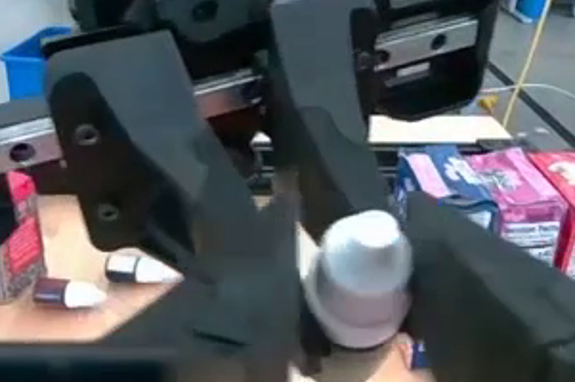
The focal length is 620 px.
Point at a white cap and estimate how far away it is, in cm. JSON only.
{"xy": [358, 275], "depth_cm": 9.4}
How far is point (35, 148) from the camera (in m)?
0.15
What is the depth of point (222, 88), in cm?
16.7
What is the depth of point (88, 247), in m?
0.50
